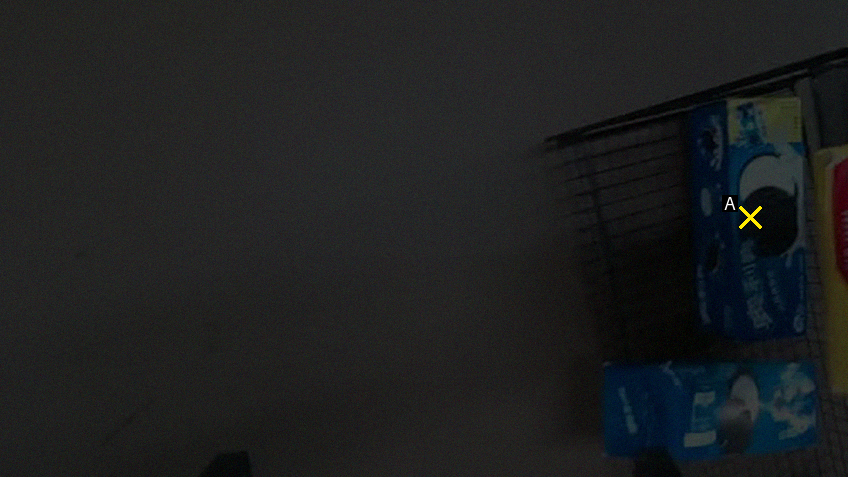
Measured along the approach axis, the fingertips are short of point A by 31.2 cm.
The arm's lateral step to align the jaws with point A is 19.5 cm right.
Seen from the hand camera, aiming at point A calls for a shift up.
